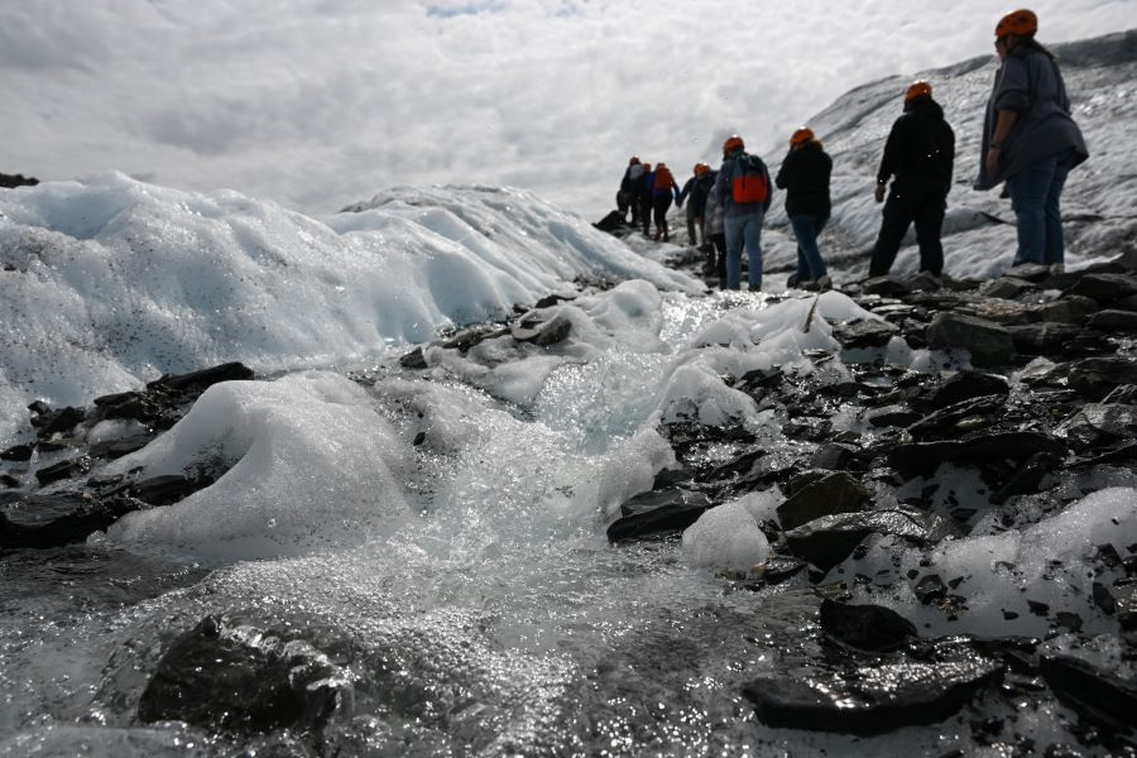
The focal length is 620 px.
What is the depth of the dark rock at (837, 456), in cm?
297.7
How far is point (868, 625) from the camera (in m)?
1.909
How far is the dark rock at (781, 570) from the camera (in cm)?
235.0
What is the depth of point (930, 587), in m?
2.025
